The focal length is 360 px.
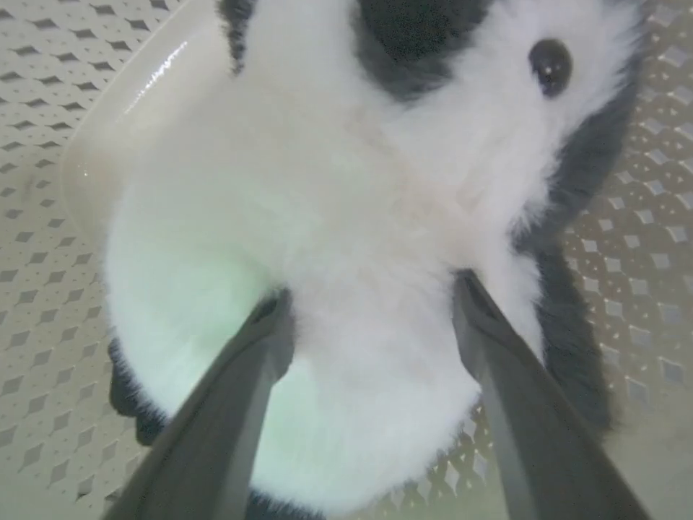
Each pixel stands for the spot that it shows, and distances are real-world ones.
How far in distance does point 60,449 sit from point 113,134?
15.2cm

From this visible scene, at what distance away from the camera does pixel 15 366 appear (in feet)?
0.540

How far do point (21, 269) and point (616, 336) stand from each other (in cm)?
26.4

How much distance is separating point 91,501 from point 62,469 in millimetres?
19

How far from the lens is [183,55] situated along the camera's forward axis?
169 mm

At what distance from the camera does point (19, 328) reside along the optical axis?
170 millimetres

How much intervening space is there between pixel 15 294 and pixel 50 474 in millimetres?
82

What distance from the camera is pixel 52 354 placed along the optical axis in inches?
6.97

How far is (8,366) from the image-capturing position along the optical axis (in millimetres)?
162

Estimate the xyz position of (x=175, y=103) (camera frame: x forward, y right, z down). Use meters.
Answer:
(0.186, -0.088, -0.080)

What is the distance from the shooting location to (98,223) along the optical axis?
21.2cm

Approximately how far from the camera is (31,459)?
0.155 meters

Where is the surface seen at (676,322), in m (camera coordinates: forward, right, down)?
(0.104, 0.110, 0.021)

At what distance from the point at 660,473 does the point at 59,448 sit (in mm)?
231

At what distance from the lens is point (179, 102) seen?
18.7 cm

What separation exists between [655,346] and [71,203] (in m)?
0.278

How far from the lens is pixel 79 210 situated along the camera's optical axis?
205 mm

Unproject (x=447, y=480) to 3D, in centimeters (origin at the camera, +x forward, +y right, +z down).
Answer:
(13.5, 3.9, 8.7)
